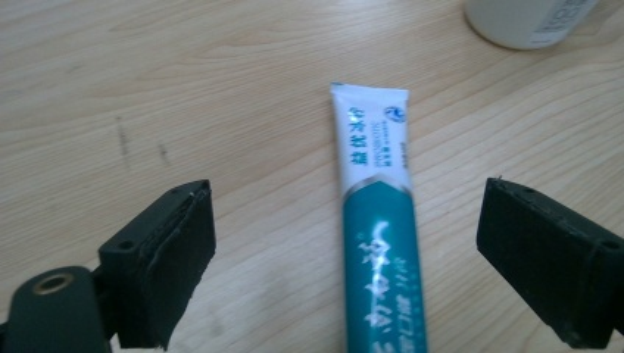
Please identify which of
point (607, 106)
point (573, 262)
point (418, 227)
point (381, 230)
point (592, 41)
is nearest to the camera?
point (573, 262)

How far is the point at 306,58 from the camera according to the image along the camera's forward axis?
21.3 cm

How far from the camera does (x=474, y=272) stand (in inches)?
5.98

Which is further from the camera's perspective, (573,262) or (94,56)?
(94,56)

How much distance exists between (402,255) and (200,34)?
20.0 centimetres

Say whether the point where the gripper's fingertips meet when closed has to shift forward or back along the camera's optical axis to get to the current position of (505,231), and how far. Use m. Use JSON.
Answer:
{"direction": "back", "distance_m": 0.029}

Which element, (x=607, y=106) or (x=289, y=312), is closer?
(x=289, y=312)

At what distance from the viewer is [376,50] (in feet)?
0.700

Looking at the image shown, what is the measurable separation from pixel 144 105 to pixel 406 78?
16.7 cm

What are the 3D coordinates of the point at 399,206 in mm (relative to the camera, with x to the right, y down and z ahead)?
(40, 14, 147)

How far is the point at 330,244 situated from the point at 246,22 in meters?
0.170

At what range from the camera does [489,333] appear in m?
0.141

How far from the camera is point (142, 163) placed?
183 mm

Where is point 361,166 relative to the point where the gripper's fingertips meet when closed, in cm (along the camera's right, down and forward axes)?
(1.4, -1.2, 4.3)

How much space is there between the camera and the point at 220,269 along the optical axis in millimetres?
156

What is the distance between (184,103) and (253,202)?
8.2cm

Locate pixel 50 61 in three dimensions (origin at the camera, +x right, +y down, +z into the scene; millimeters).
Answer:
(-181, -80, 220)

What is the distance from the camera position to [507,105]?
192mm

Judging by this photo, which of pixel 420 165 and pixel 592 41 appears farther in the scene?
pixel 592 41

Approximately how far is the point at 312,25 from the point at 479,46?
11.4 centimetres

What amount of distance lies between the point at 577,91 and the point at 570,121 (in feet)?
0.080

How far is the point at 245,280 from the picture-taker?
154 mm

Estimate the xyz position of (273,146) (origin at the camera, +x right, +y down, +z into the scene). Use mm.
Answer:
(-23, -18, 185)

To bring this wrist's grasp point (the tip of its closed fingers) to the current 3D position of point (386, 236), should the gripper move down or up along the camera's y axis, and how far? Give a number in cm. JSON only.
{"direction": "down", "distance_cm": 1.8}

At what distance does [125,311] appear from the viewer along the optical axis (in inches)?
2.47

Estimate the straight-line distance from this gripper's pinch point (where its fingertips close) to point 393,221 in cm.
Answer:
4.1

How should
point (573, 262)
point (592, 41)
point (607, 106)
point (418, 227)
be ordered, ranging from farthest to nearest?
point (592, 41) > point (607, 106) > point (418, 227) > point (573, 262)
